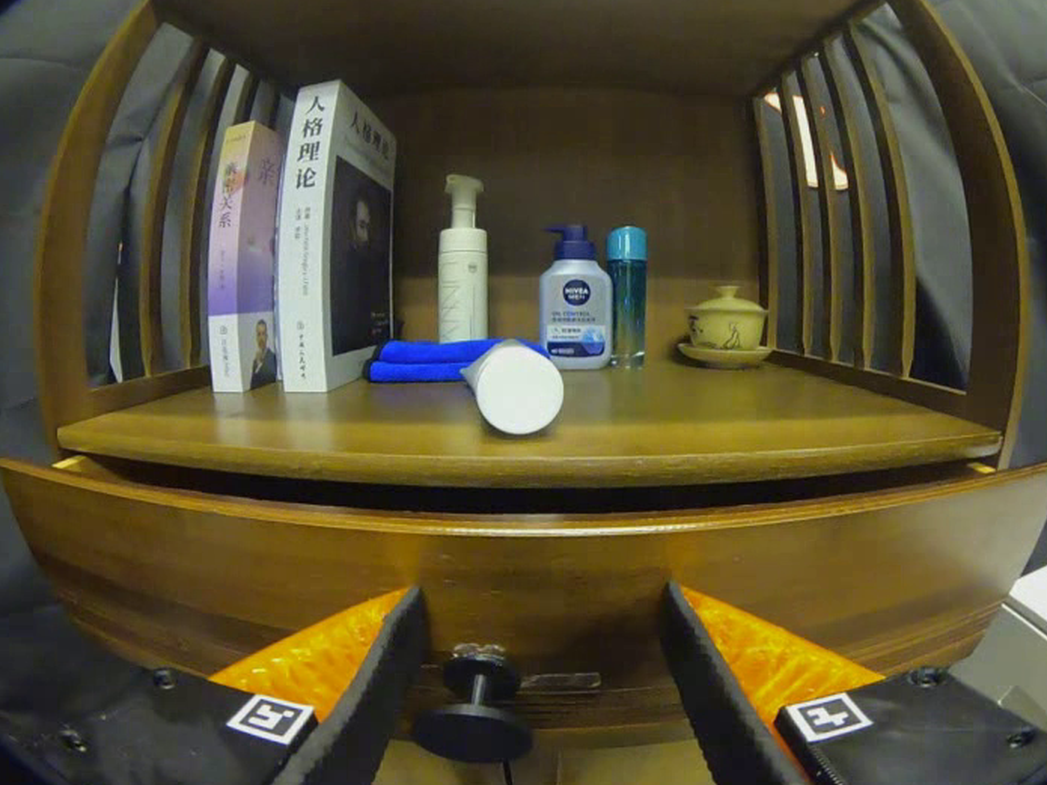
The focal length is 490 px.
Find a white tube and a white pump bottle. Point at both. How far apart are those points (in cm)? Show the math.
White tube: pixel (514, 387), depth ≈ 20.0 cm
White pump bottle: pixel (464, 262), depth ≈ 39.9 cm
Offset in the image plane ≈ 14.3 cm
Depth offset = 39.9 - 20.0 = 19.9 cm
Total distance = √(offset in the image plane² + depth offset²) = √(14.3² + 19.9²) = 24.5 cm
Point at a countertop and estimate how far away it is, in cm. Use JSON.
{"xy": [720, 424], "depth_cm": 22.4}
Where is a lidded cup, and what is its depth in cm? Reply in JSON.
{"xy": [726, 323], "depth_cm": 40.4}
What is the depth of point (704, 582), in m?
0.14
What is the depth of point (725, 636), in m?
0.11
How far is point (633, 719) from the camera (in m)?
0.15
